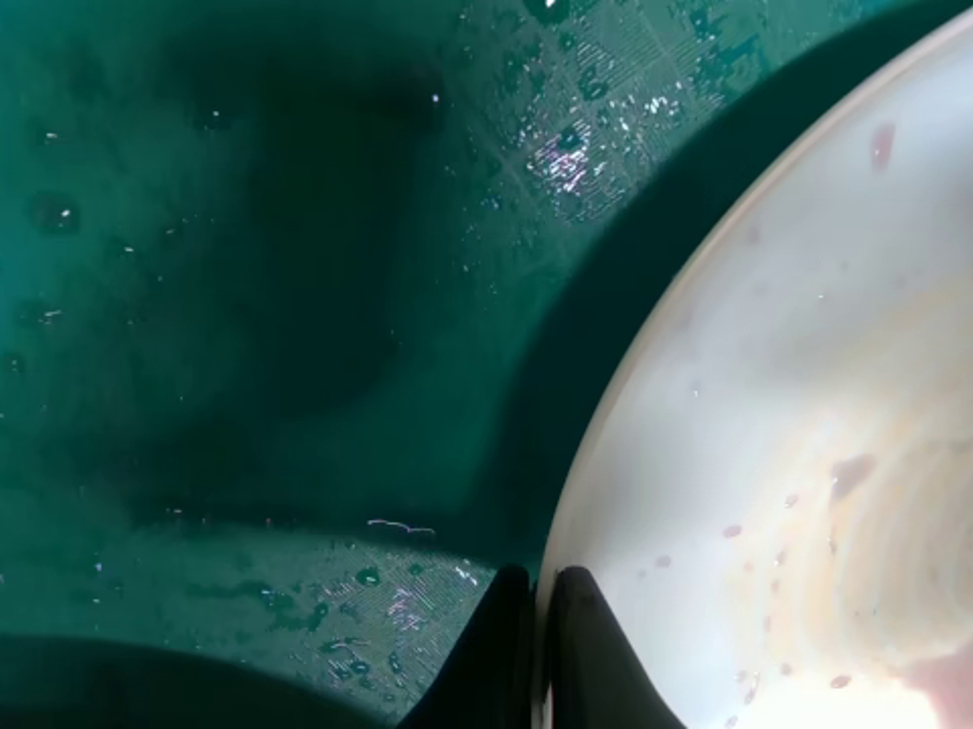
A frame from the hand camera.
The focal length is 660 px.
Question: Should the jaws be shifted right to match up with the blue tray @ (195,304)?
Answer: no

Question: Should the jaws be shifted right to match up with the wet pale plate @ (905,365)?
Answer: yes

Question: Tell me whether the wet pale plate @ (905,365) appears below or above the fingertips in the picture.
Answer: above

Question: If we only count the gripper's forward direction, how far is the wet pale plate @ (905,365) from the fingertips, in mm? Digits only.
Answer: 19

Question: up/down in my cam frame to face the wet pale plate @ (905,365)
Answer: up

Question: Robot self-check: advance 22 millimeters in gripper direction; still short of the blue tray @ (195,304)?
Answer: no

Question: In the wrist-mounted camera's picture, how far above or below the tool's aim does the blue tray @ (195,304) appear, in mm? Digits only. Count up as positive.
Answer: 42

